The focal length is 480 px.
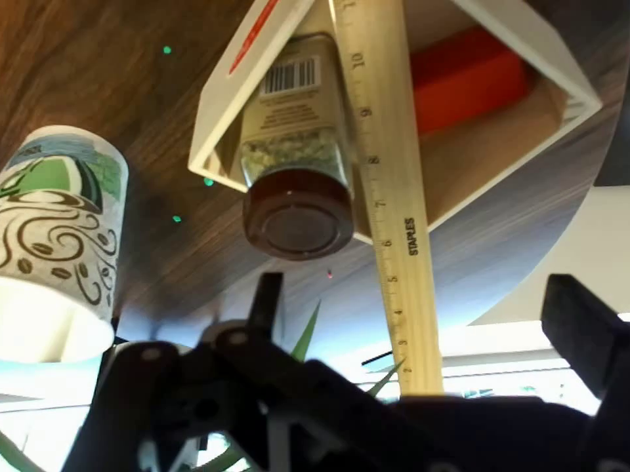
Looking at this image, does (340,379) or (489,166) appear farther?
(489,166)

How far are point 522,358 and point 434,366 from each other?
85.6 cm

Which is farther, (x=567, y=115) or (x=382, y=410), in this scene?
(x=567, y=115)

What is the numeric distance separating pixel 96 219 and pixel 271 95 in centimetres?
11.9

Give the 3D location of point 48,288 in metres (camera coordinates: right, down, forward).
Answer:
(-0.116, 0.023, 0.211)

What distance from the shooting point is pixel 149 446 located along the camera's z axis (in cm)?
8.3

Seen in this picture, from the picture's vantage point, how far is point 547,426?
8.7cm

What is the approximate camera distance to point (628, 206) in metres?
1.11

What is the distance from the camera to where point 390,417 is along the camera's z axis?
0.262 feet

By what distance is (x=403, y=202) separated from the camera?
24.1cm

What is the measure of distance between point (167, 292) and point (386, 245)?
0.26 meters

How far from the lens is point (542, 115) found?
9.00 inches

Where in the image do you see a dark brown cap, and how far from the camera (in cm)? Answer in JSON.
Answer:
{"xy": [300, 217], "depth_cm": 17.8}

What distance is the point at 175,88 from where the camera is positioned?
26.3 centimetres

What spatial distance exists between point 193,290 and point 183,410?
0.33 meters

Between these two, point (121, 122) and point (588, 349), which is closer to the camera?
point (588, 349)

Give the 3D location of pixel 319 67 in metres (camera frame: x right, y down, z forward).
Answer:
(0.002, -0.075, 0.215)

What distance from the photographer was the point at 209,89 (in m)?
0.25
